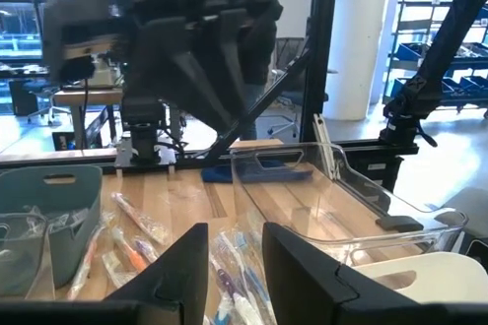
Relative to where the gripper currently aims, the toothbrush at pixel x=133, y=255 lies 10.8 cm to the left and 17.0 cm down.
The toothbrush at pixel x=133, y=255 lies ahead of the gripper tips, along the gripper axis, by 24.7 cm.
